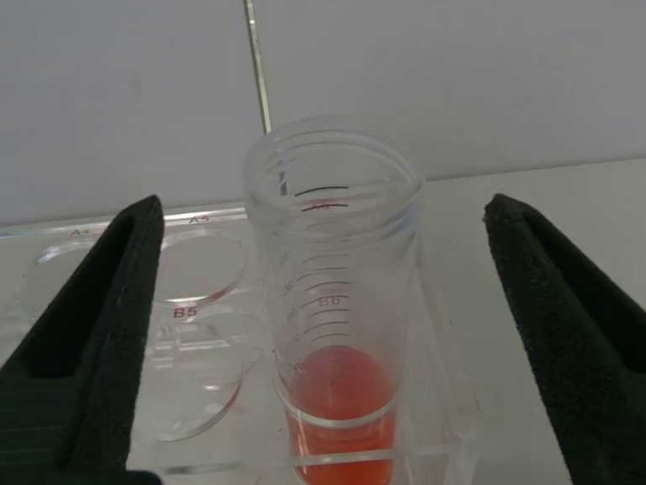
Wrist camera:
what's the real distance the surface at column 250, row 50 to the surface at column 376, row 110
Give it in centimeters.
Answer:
6.8
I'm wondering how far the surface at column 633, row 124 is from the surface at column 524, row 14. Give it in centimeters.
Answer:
9.1
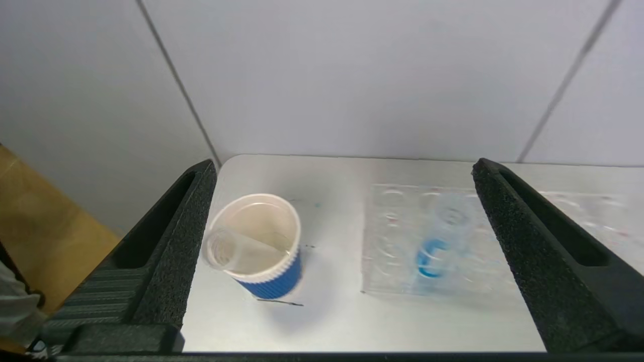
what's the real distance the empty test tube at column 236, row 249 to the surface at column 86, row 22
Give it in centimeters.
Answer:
28.9
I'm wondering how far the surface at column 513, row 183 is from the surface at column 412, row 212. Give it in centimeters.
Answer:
28.0
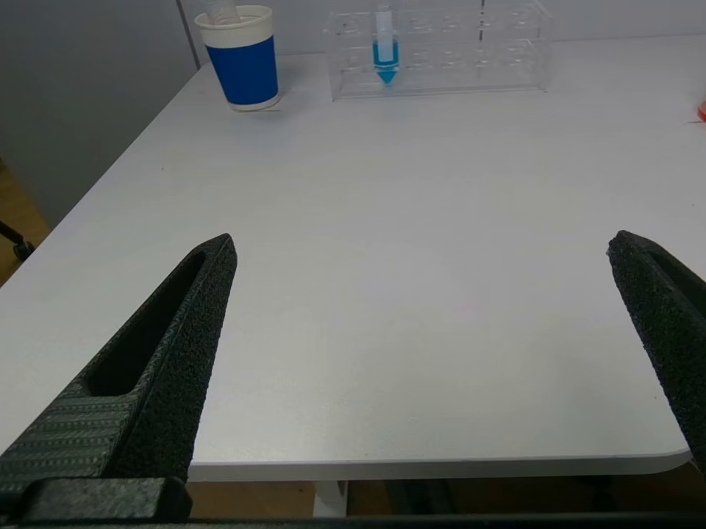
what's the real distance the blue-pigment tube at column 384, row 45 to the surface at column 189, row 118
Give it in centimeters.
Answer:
22.8
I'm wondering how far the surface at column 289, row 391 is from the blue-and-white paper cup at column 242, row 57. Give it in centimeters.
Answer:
37.3
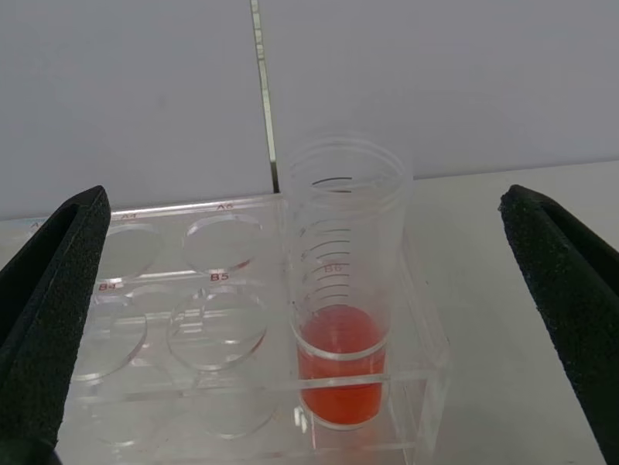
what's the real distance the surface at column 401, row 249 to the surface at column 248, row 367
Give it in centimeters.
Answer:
11.6
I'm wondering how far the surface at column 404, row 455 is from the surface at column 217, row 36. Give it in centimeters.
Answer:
21.2
